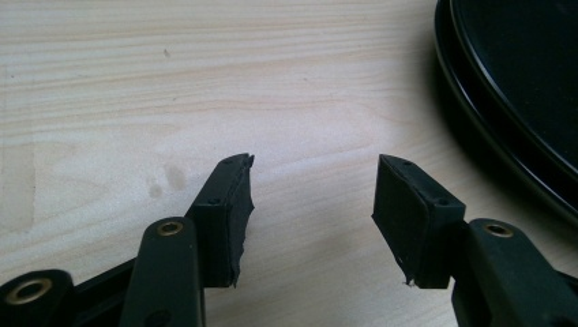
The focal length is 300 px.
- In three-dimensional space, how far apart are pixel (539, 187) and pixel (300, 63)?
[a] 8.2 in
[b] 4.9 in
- b
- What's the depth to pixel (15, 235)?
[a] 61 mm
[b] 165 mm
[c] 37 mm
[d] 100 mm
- d
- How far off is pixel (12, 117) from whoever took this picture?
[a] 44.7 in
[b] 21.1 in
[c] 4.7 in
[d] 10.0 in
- c
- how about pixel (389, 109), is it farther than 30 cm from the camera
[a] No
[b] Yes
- a
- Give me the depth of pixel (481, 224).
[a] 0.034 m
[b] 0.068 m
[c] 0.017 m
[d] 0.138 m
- b
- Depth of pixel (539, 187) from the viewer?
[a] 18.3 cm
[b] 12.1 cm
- b
